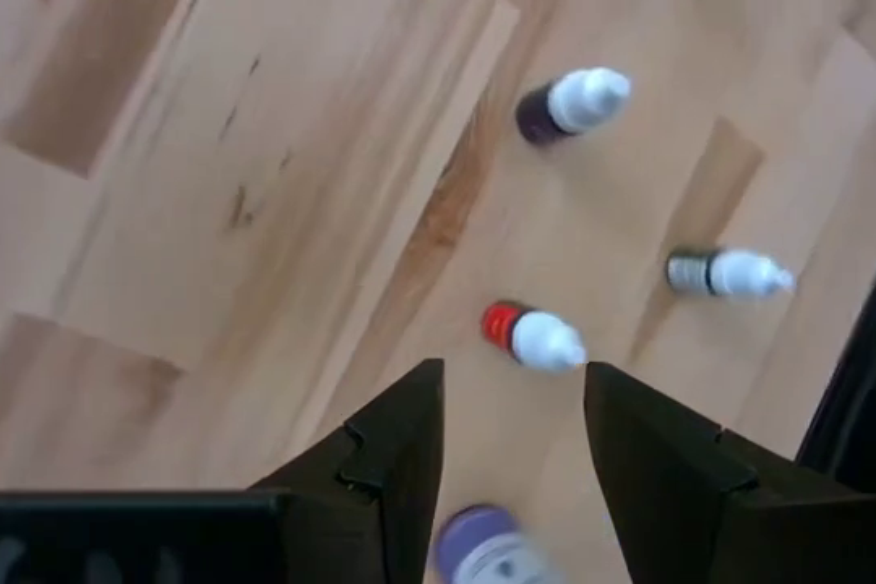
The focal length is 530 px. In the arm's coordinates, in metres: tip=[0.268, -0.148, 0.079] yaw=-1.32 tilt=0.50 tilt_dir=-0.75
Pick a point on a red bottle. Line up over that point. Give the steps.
Red bottle: pixel (529, 334)
Going straight down, the gripper lands at: (412, 335)
Offset right in the picture ≈ 0.027 m
Offset up in the picture ≈ 0.003 m
Picture right, in the arm's axes = (cos(yaw), sin(yaw)) = (cos(-1.32), sin(-1.32)) = (0.248, -0.969)
Picture up, in the arm's axes = (-sin(yaw), cos(yaw)) = (0.969, 0.248)
Move = offset right * picture right + offset up * picture up = 0.027 * (0.248, -0.969) + 0.003 * (0.969, 0.248) = (0.010, -0.025) m
Target = tip + move = (0.268, -0.148) + (0.010, -0.025) = (0.278, -0.173) m
Distance to move = sqrt(0.010^2 + (-0.025)^2) = 0.027 m
Already lined up (within 0.02 m)? 0.027 >= 0.02, so no
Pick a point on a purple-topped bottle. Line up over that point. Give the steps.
Purple-topped bottle: pixel (489, 553)
Going straight down, the gripper lands at: (412, 335)
Offset right in the picture ≈ 0.019 m
Offset up in the picture ≈ -0.073 m
Picture right, in the arm's axes = (cos(yaw), sin(yaw)) = (cos(-1.32), sin(-1.32)) = (0.248, -0.969)
Picture up, in the arm's axes = (-sin(yaw), cos(yaw)) = (0.969, 0.248)
Move = offset right * picture right + offset up * picture up = 0.019 * (0.248, -0.969) + (-0.073) * (0.969, 0.248) = (-0.066, -0.037) m
Target = tip + move = (0.268, -0.148) + (-0.066, -0.037) = (0.202, -0.185) m
Distance to move = sqrt((-0.066)^2 + (-0.037)^2) = 0.076 m
Already lined up (within 0.02 m)? 0.076 >= 0.02, so no
